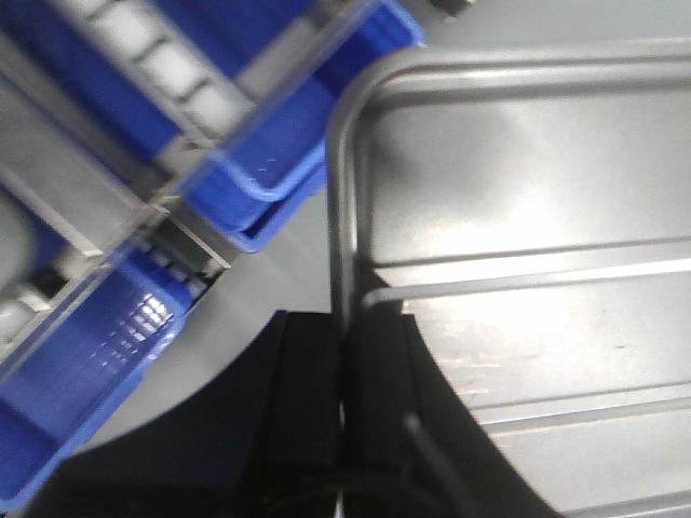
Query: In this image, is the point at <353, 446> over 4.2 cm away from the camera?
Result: yep
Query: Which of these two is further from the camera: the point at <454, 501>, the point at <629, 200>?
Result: the point at <629, 200>
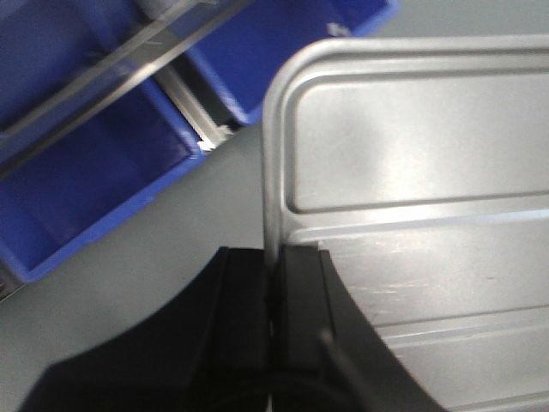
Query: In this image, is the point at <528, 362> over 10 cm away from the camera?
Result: yep
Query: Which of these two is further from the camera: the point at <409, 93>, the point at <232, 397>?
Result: the point at <409, 93>
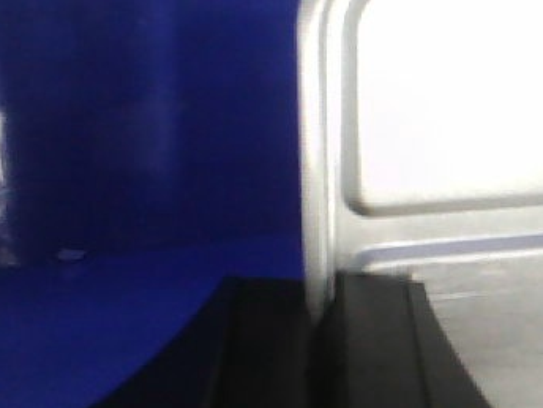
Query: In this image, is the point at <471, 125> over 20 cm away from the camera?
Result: nope
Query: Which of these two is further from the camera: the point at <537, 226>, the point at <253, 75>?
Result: the point at <253, 75>
